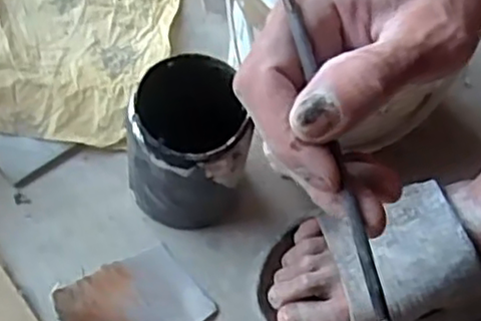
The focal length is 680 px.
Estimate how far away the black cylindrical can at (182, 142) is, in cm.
51.4
